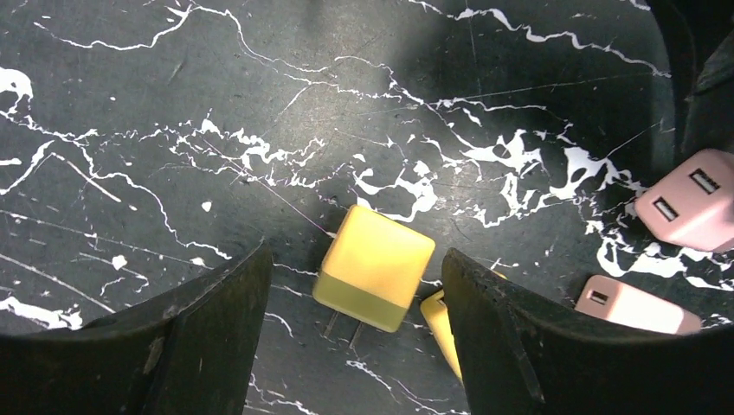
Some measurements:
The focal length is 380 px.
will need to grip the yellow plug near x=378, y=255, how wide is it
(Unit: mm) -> 41
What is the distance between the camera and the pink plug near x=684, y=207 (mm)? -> 163
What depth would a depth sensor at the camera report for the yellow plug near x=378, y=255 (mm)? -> 158
